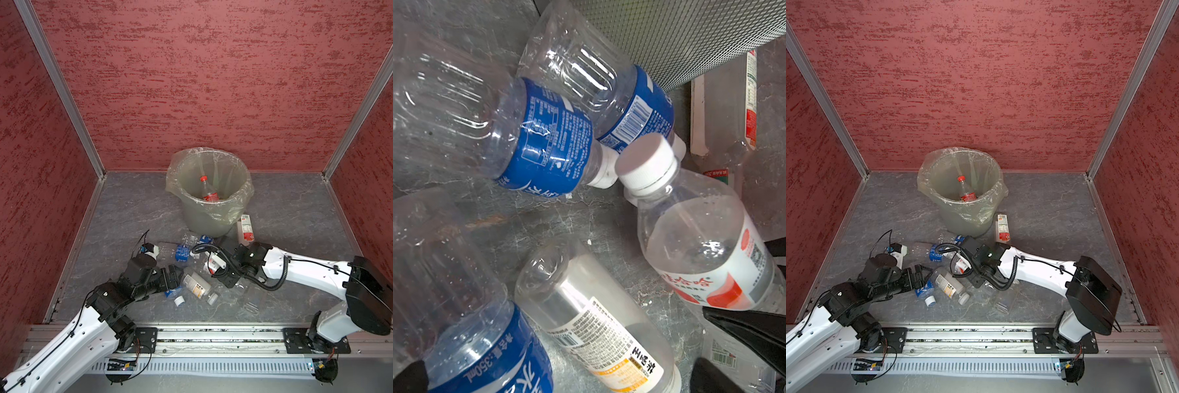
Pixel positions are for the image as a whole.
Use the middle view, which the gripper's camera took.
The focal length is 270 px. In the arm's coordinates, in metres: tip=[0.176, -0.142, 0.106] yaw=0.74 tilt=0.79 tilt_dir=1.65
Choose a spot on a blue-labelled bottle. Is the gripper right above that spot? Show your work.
Blue-labelled bottle: at (485, 382)
Going straight down, the gripper lands at: (512, 346)
Error right in the picture ≈ -0.012 m
Error up in the picture ≈ -0.012 m
Picture right, in the arm's axes = (cos(yaw), sin(yaw)) = (cos(0.74), sin(0.74)) = (0.738, 0.674)
Picture up, in the arm's axes = (-sin(yaw), cos(yaw)) = (-0.674, 0.738)
Move = error right × picture right + error up × picture up = -0.012 × (0.738, 0.674) + (-0.012) × (-0.674, 0.738) = (-0.001, -0.017) m
Target = tip + move = (0.176, -0.142) + (-0.001, -0.017) = (0.175, -0.159) m
Distance to move = √((-0.001)² + (-0.017)²) = 0.017 m
Lined up (within 0.02 m)? 0.017 < 0.02, so yes
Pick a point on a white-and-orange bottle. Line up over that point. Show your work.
White-and-orange bottle: at (596, 336)
Going straight down, the gripper lands at: (512, 346)
Error right in the picture ≈ 0.060 m
Error up in the picture ≈ -0.006 m (as if seen from straight overhead; perspective puts the point's pixel above the landing spot)
Picture right, in the arm's axes = (cos(yaw), sin(yaw)) = (cos(0.74), sin(0.74)) = (0.738, 0.674)
Picture up, in the arm's axes = (-sin(yaw), cos(yaw)) = (-0.674, 0.738)
Move = error right × picture right + error up × picture up = 0.060 × (0.738, 0.674) + (-0.006) × (-0.674, 0.738) = (0.048, 0.036) m
Target = tip + move = (0.176, -0.142) + (0.048, 0.036) = (0.224, -0.106) m
Distance to move = √(0.048² + 0.036²) = 0.060 m
Already lined up (within 0.02 m)? 0.060 ≥ 0.02, so no
